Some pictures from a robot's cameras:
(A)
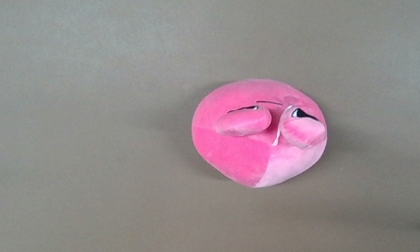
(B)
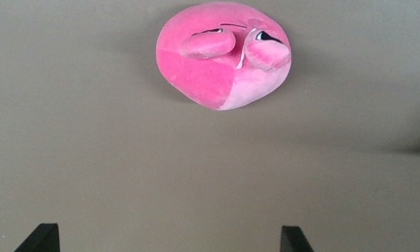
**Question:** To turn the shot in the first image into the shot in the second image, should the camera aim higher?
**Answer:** no

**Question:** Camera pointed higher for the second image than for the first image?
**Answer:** no

